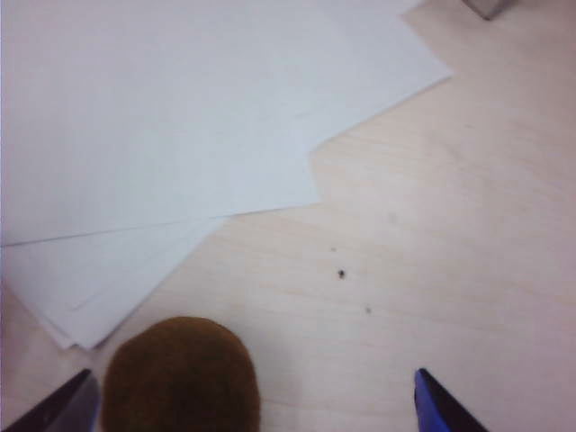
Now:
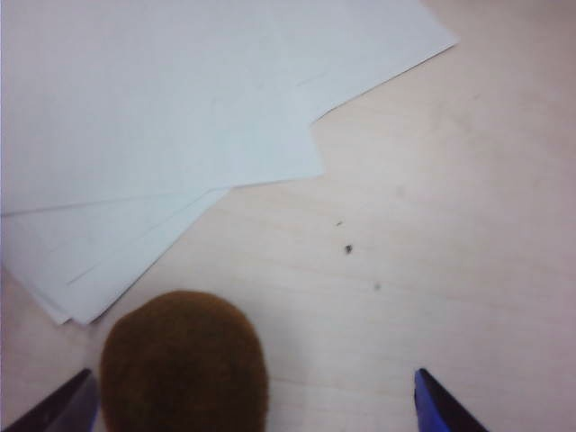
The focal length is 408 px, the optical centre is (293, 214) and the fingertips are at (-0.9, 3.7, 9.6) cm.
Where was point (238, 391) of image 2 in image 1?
[231, 413]
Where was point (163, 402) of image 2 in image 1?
[161, 423]
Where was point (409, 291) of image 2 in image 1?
[401, 314]
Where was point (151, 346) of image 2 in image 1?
[151, 369]
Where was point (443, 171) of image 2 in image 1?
[435, 198]
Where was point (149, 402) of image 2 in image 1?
[148, 423]
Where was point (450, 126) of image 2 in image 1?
[443, 155]
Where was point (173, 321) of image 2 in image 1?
[172, 346]
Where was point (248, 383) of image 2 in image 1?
[241, 405]
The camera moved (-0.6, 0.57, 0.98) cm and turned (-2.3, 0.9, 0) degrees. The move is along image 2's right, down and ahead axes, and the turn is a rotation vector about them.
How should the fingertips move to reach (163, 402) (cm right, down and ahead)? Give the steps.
In image 1: (161, 423)
Lens distortion: small
Without the rotation = (161, 423) rotated by (2.3, -0.9, 0) degrees = (157, 404)
Disparity in x = 157 - 163 = -6 px, too small to triangulate
Depth by eye ≈ 12.9 cm
Right of the camera = (x - centre x) * depth / focal length = (163 - 293) * 12.9 / 408 = -4.1 cm
Down from the camera = (y - centre y) * depth / focal length = (402 - 214) * 12.9 / 408 = 5.9 cm
From the fingertips = (right, down, depth) - fingertips = (-4.1, 5.9, 12.9) - (-0.9, 3.7, 9.6) = (-3.2, 2.2, 3.3) cm
Would the fingertips close on that exact spot? no
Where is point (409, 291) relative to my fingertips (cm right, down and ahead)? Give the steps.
In image 1: (401, 314)
Lens distortion: small
Without the rotation = (401, 314) rotated by (2.3, -0.9, 0) degrees = (393, 296)
Disparity in x = 393 - 409 = -16 px
Pixels from centre = 393 - 293 = 100 px
Depth = (focal length * move right - pixels from centre * move ahead) / disparity = (408 * (-0.6) - 100 * 0.98) / (-16) = (-244.8 - 98) / (-16) = -342.8 / (-16) = 21.4 cm
Right of the camera = (x - centre x) * depth / focal length = (409 - 293) * 21.4 / 408 = 6.1 cm
Down from the camera = (y - centre y) * depth / focal length = (291 - 214) * 21.4 / 408 = 4.0 cm
From the fingertips = (right, down, depth) - fingertips = (6.1, 4.0, 21.4) - (-0.9, 3.7, 9.6) = (7.0, 0.3, 11.8) cm
Would the fingertips close on that exact spot? no
